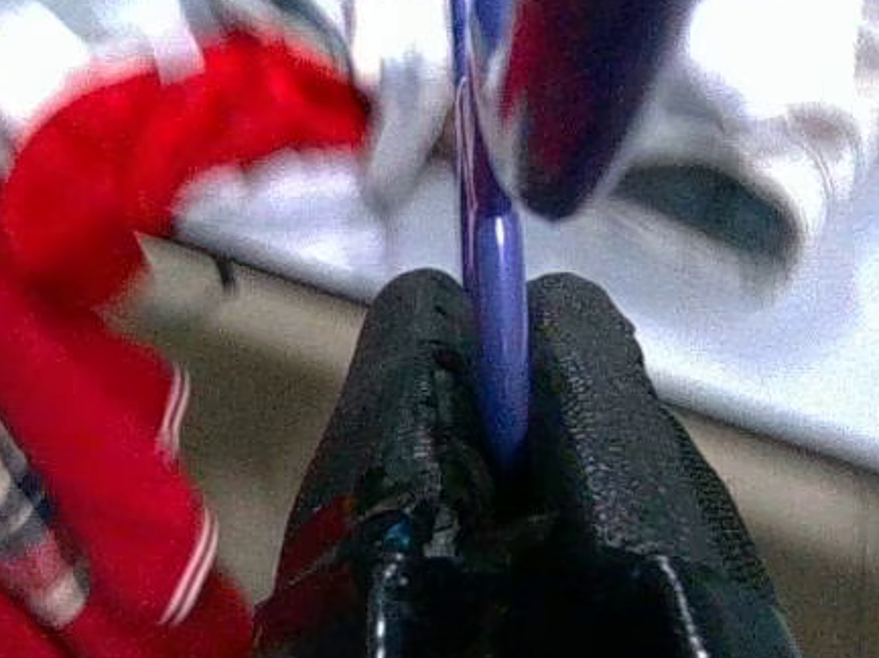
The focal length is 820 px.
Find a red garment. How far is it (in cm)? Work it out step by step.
Location: (98, 177)
Edge pixels: (13, 244), (314, 62)
Size in pixels = √((314 − 13)² + (244 − 62)²) = 352 px
Real size ≈ 13.2 cm
Distance from the camera = focal length × real size ÷ size in pixels = 820 × 13.2 ÷ 352 = 30.8 cm
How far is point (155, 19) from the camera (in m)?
0.41
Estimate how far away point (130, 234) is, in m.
0.30
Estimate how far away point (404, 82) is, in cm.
27.2
